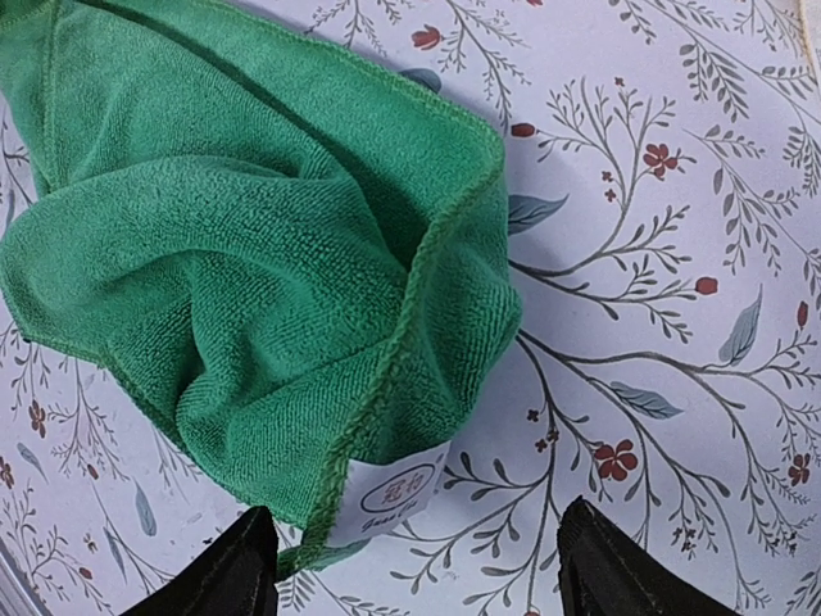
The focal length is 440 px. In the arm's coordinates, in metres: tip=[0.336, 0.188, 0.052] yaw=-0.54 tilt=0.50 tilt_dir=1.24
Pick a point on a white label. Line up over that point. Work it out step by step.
White label: at (382, 494)
Going straight down, the gripper lands at: (423, 510)
Error right in the image: about -0.008 m
Error up in the image: about 0.009 m
Image right, in the arm's axes = (cos(yaw), sin(yaw)) = (cos(-0.54), sin(-0.54)) = (0.858, -0.514)
Image up, in the arm's axes = (-sin(yaw), cos(yaw)) = (0.514, 0.858)
Move = error right * image right + error up * image up = -0.008 * (0.858, -0.514) + 0.009 * (0.514, 0.858) = (-0.002, 0.012) m
New position = tip + move = (0.336, 0.188) + (-0.002, 0.012) = (0.334, 0.200) m
Distance to move = sqrt((-0.002)^2 + 0.012^2) = 0.012 m
Already lined up (within 0.02 m)? 0.012 < 0.02, so yes
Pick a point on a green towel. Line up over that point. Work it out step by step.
Green towel: at (263, 234)
Going straight down, the gripper lands at: (423, 510)
Error right in the image: about -0.038 m
Error up in the image: about 0.071 m
Image right, in the arm's axes = (cos(yaw), sin(yaw)) = (cos(-0.54), sin(-0.54)) = (0.858, -0.514)
Image up, in the arm's axes = (-sin(yaw), cos(yaw)) = (0.514, 0.858)
Move = error right * image right + error up * image up = -0.038 * (0.858, -0.514) + 0.071 * (0.514, 0.858) = (0.004, 0.080) m
New position = tip + move = (0.336, 0.188) + (0.004, 0.080) = (0.340, 0.268) m
Distance to move = sqrt(0.004^2 + 0.080^2) = 0.080 m
Already lined up (within 0.02 m)? 0.080 >= 0.02, so no
